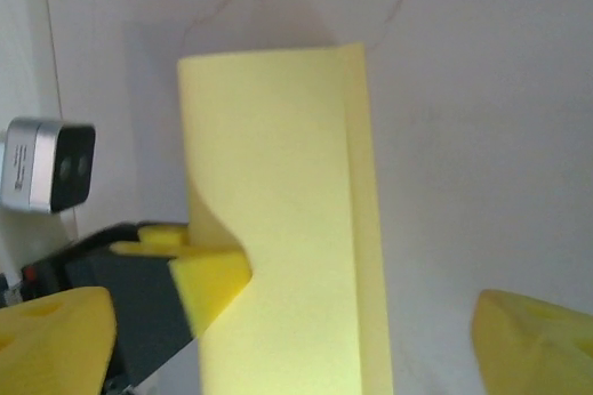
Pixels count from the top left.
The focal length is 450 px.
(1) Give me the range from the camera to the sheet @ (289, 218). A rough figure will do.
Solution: It's 0.21 m away.
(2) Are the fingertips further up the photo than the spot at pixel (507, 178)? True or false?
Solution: False.
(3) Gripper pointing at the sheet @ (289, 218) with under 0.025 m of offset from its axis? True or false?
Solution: False
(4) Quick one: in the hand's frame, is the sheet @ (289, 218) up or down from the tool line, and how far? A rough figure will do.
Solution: The gripper should go 0.05 m down.
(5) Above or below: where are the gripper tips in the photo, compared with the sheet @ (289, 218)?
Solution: The gripper tips appear below the sheet @ (289, 218) in the photo.
